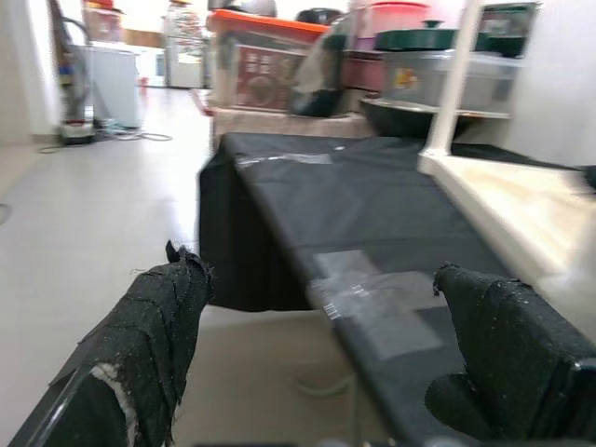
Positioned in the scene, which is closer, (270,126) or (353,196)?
(353,196)

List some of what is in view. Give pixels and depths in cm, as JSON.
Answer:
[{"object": "orange-lidded bin", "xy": [270, 55], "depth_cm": 111.3}]

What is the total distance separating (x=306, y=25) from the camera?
1120mm

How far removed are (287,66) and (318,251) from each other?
0.91 metres

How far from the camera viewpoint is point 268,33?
1092 mm

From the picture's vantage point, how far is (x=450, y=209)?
21.60 inches

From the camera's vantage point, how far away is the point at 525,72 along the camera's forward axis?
97.1cm

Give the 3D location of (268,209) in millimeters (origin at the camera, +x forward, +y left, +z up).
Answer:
(478, 42, 19)

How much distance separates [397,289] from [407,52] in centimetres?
85.5

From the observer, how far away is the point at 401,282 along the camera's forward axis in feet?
1.15

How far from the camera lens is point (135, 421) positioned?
2.51 inches

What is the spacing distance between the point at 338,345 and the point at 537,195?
46.8 centimetres

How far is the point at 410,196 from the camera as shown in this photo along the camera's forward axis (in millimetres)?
582

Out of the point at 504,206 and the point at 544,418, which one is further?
the point at 504,206

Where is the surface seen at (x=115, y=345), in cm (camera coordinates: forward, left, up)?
(6.3, 3.1, -2.0)

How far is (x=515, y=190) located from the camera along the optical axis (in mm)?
585

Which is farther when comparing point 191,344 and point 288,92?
point 288,92

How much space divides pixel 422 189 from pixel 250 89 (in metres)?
0.72
